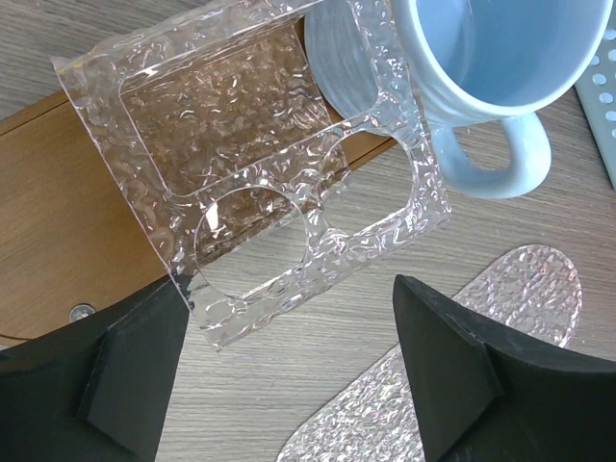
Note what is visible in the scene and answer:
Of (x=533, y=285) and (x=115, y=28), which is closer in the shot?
(x=115, y=28)

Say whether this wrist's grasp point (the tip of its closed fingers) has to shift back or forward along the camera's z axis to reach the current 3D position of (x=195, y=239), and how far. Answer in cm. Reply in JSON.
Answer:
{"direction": "back", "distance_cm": 2.4}

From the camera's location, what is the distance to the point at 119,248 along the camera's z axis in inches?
7.65

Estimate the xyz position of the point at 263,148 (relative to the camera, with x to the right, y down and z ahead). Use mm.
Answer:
(-23, -41, 209)

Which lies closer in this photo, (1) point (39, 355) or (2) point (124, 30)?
(1) point (39, 355)

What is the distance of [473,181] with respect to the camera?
0.207 metres

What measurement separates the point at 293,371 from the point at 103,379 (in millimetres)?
197

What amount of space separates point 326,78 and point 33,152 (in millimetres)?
135

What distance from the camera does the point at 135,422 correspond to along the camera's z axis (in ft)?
0.324

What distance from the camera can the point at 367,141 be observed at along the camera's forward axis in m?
0.227

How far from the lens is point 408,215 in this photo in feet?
0.509

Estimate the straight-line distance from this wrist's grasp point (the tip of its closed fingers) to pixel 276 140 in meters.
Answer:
0.090

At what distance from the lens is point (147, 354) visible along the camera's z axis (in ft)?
0.350

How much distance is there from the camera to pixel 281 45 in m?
0.200

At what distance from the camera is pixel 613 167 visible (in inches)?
12.68

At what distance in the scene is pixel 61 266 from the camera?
18.7 centimetres

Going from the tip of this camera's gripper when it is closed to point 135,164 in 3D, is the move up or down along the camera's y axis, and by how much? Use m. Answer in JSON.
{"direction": "up", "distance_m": 0.038}

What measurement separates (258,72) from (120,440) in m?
0.166

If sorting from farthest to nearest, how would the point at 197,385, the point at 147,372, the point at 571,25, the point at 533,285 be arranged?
1. the point at 533,285
2. the point at 197,385
3. the point at 571,25
4. the point at 147,372

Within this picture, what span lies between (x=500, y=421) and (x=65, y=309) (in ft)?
0.615

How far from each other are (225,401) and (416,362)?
17.0 cm

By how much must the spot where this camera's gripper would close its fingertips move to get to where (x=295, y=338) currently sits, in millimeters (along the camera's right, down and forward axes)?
(-1, 49, 115)

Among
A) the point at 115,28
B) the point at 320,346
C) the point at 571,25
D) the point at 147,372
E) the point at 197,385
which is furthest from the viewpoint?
the point at 320,346

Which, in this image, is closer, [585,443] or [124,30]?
[585,443]

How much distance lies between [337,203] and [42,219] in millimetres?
157

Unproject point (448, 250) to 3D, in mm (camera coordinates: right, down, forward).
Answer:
(98, 14, 294)

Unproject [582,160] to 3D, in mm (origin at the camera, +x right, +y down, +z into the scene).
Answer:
(212, -55, 324)
